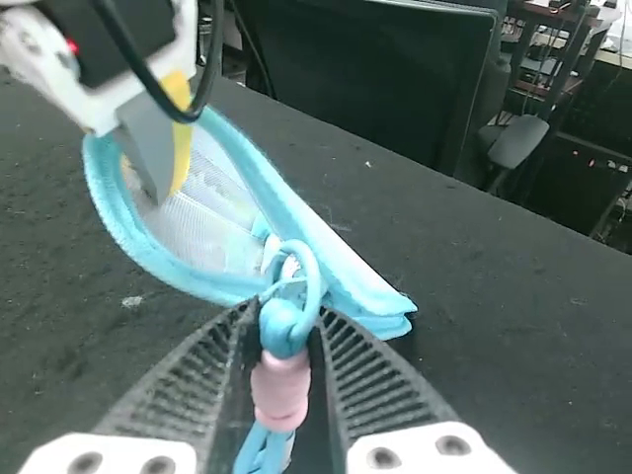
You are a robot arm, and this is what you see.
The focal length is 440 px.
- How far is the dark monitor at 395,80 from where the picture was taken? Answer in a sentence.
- The picture puts the dark monitor at 395,80 at a depth of 0.646 m.
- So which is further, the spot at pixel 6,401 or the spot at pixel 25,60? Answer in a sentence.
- Of the pair the spot at pixel 6,401 and the spot at pixel 25,60, the one farther out is the spot at pixel 6,401.
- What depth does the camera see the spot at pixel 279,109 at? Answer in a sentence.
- Seen from the camera, the spot at pixel 279,109 lies at a depth of 0.543 m.
